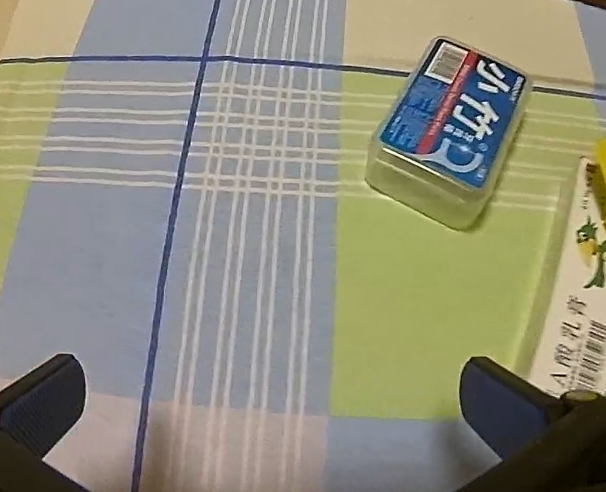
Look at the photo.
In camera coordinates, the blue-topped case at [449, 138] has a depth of 24 centimetres.
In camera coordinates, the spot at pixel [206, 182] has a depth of 26 centimetres.
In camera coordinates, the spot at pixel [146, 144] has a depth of 27 centimetres.
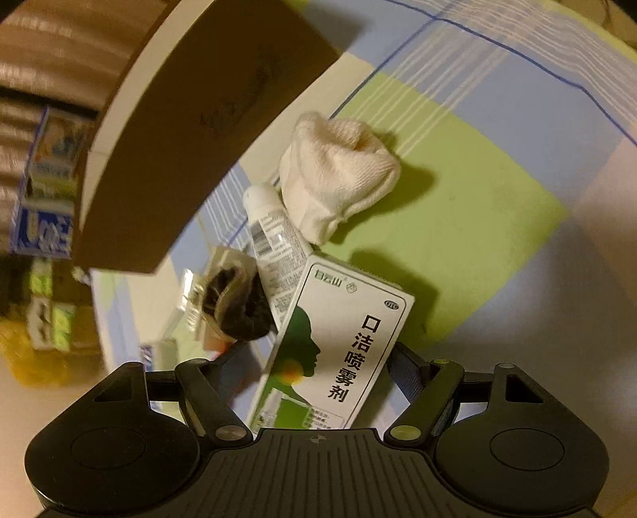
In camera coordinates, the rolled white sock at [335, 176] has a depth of 14 centimetres.
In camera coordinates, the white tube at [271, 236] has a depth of 21 centimetres.
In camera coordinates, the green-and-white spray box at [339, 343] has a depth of 15 centimetres.
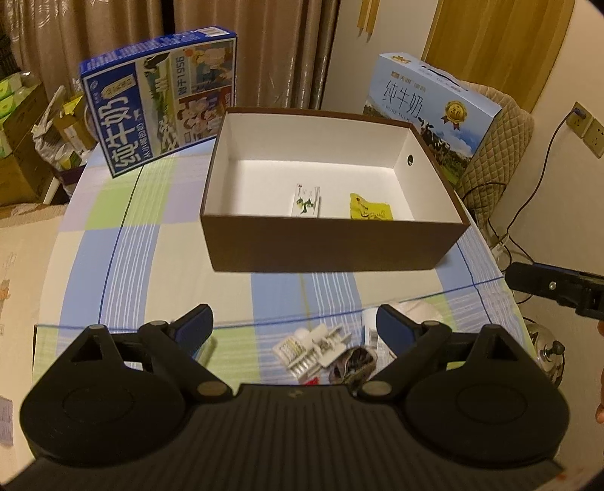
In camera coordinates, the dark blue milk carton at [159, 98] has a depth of 41 centimetres.
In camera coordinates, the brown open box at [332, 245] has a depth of 34 centimetres.
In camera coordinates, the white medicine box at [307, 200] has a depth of 44 centimetres.
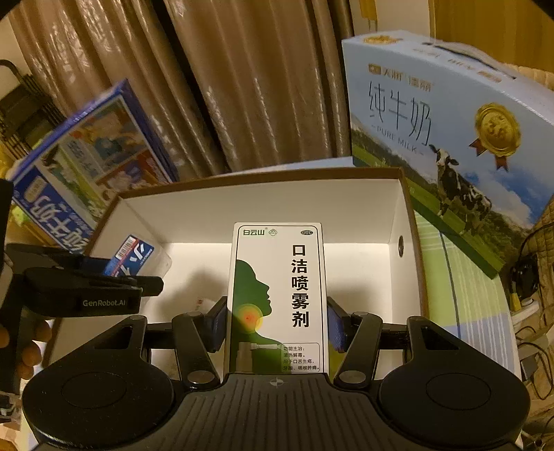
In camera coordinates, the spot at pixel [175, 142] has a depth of 133 centimetres.
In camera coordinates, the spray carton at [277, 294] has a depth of 13 centimetres.
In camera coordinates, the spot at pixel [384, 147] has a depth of 30 centimetres.
